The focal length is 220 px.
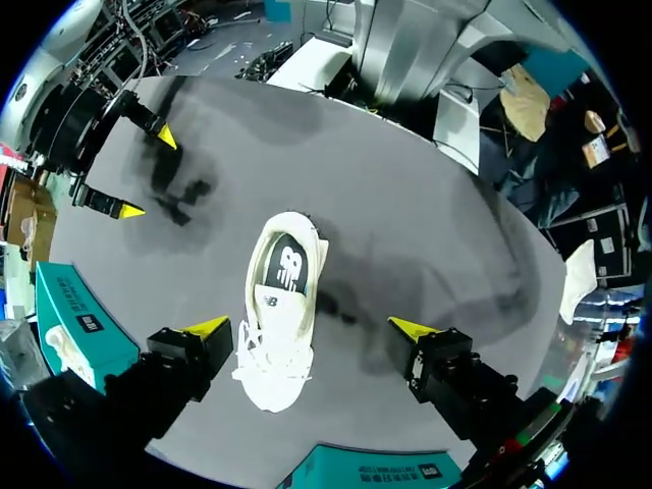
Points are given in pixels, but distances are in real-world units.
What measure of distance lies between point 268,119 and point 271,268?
0.898 ft

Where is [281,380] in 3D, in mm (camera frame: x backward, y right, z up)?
(-227, -45, -170)

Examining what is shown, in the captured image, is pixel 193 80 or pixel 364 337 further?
pixel 193 80

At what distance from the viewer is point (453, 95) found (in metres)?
0.635

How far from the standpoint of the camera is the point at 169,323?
298mm

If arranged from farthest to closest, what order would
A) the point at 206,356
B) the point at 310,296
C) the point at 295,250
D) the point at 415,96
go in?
the point at 415,96, the point at 295,250, the point at 310,296, the point at 206,356

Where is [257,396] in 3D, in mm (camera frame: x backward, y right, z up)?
(-238, -85, -214)

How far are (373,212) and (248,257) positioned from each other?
207 mm

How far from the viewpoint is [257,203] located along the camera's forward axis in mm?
328

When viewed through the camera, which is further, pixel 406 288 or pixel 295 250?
pixel 406 288

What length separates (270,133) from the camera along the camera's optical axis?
343mm

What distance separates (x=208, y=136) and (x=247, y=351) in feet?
1.252

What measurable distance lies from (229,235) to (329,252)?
0.158 meters

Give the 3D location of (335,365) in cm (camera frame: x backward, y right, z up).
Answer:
(-30.1, 2.7, -19.1)

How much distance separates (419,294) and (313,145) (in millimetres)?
306

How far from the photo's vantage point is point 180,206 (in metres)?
0.324

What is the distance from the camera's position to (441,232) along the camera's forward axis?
330 millimetres

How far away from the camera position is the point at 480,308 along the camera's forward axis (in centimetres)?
31.5

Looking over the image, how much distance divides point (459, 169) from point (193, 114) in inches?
22.44

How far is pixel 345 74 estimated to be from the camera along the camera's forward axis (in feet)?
2.237

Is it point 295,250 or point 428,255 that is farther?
point 428,255

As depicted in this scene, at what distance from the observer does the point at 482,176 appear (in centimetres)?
117.5

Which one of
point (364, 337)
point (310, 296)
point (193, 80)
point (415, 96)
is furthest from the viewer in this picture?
point (415, 96)
